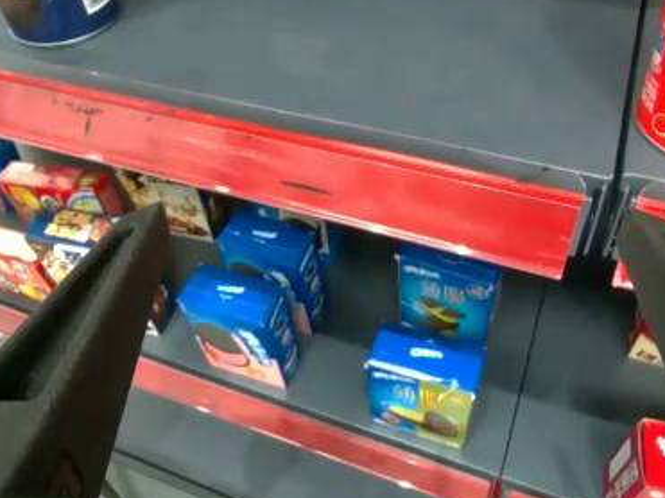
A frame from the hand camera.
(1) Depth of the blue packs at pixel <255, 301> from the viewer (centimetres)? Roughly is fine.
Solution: 56 cm
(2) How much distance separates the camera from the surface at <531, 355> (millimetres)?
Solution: 620 mm
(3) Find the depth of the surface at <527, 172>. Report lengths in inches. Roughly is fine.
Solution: 10 in
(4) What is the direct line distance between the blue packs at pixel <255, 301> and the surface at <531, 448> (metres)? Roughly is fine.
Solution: 0.30 m
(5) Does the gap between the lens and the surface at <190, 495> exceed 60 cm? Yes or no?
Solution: Yes
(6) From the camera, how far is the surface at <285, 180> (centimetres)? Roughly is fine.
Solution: 29 cm
